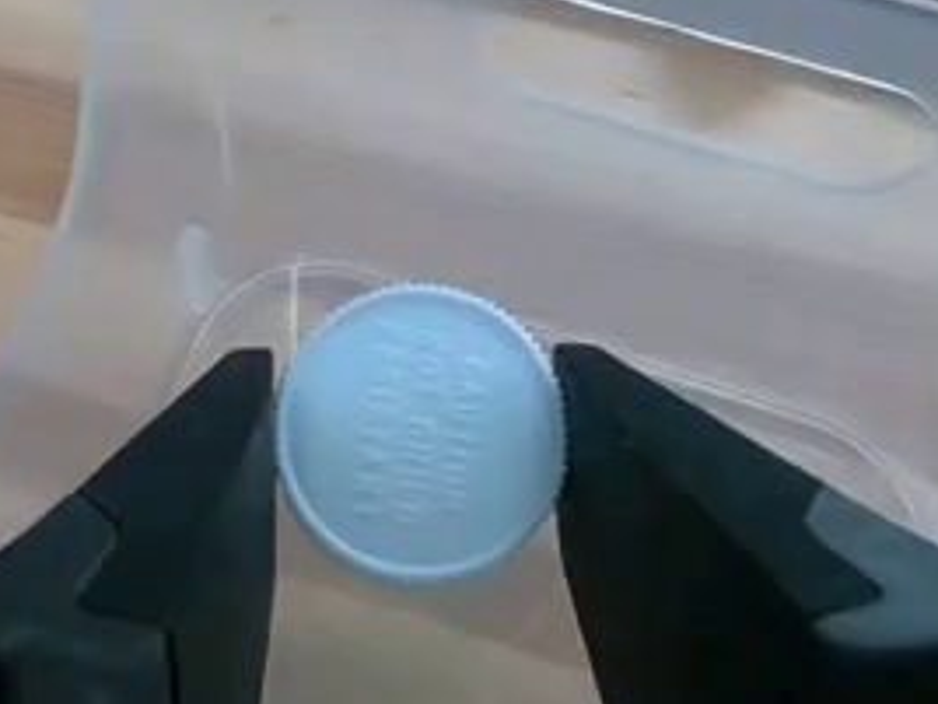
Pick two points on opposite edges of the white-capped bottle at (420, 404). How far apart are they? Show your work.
Physical size: about 2.6 cm
Edges: (420, 285), (420, 583)
Size in the image = 583 - 285 = 298 px
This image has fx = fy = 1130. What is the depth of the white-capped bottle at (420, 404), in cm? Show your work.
Distance from the camera = focal length * physical size / size in the image = 1130 * 2.6 / 298 = 9.9 cm
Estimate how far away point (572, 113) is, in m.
0.21
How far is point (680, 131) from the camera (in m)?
0.21
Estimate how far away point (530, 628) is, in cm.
16.7
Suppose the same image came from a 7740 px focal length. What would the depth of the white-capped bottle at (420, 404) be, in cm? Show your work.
Distance from the camera = focal length * physical size / size in the image = 7740 * 2.6 / 298 = 67.5 cm
